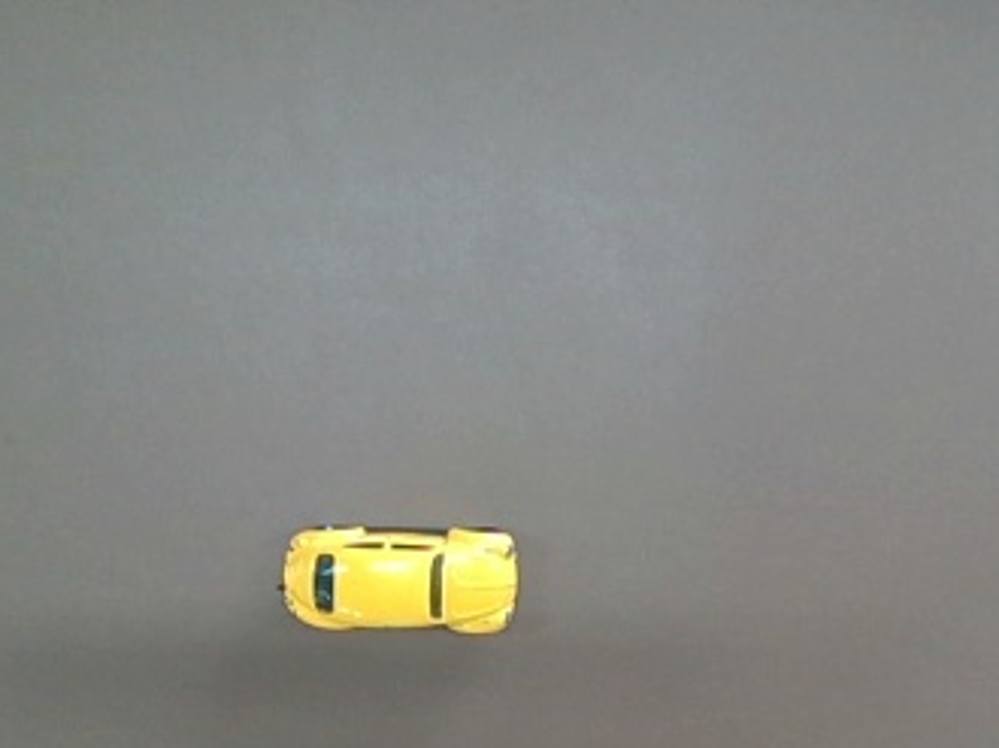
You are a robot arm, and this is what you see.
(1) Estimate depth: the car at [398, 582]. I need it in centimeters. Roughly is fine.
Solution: about 52 cm
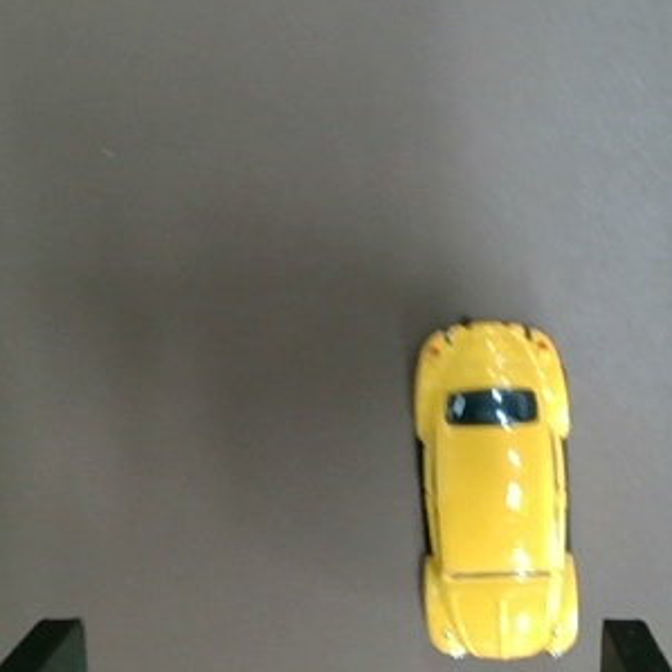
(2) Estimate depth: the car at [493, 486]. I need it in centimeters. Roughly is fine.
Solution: about 25 cm
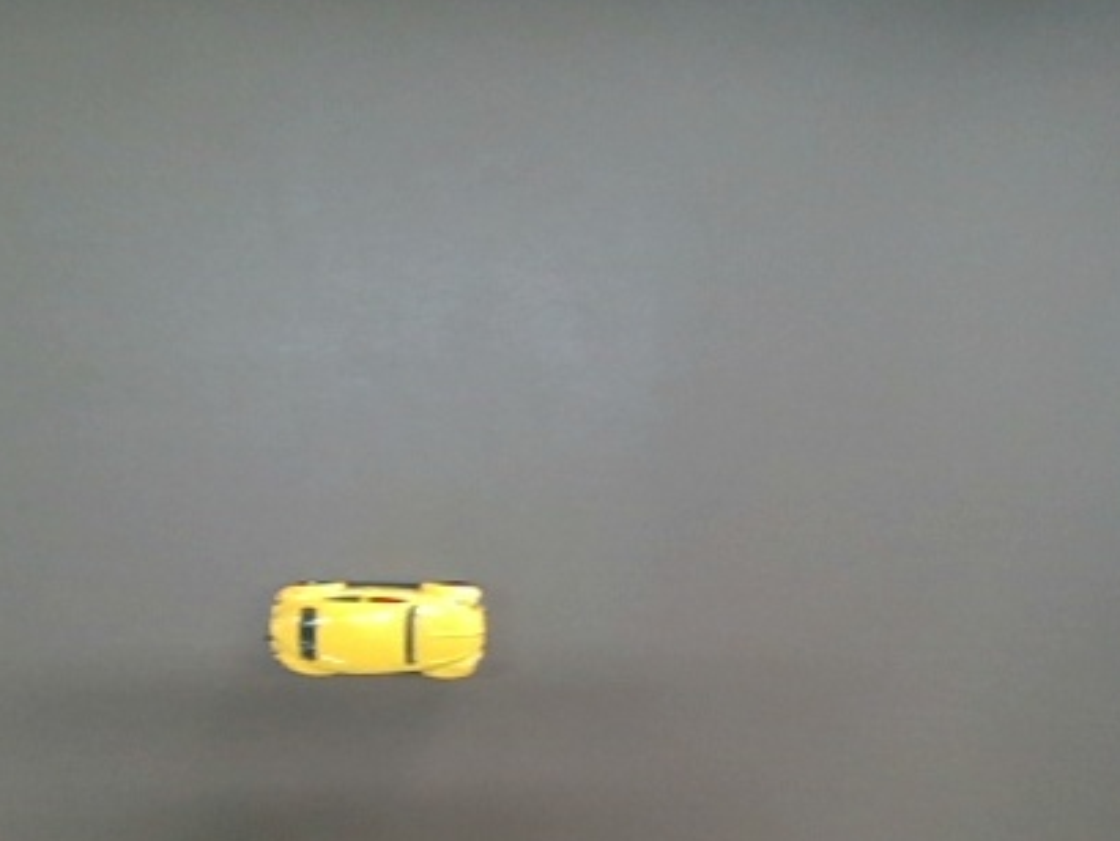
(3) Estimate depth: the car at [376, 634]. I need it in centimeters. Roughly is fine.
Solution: about 52 cm
